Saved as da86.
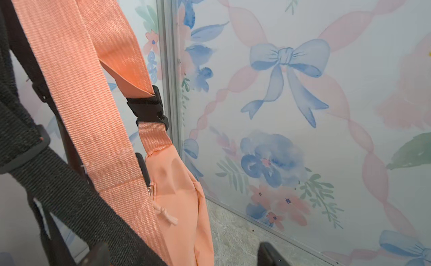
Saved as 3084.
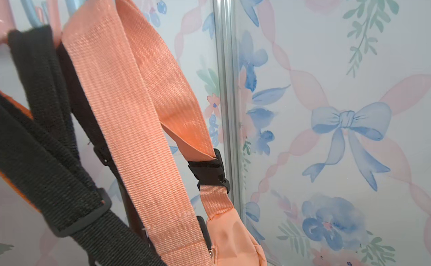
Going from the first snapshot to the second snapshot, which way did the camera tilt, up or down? Up.
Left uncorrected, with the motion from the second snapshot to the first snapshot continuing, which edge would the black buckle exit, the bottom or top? Top.
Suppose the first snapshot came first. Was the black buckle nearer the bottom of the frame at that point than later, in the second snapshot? No.
